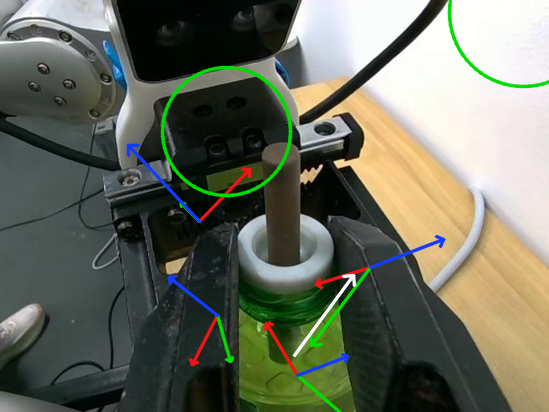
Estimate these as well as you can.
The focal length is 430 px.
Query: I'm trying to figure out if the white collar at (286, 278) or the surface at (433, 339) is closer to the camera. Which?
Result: surface at (433, 339)
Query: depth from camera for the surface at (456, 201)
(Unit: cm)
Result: 38.3
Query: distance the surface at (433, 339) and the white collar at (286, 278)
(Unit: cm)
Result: 3.1
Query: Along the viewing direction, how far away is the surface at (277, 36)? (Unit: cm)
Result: 11.2
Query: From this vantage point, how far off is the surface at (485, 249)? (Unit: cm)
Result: 33.8
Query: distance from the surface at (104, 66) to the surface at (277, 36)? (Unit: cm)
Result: 10.1
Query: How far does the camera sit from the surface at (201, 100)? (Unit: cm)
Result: 12.1
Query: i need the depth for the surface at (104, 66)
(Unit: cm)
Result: 17.8
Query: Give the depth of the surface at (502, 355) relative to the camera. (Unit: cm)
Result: 27.5
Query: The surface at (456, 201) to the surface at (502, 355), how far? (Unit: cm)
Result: 14.6
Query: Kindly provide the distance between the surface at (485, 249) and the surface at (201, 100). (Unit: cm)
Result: 29.2
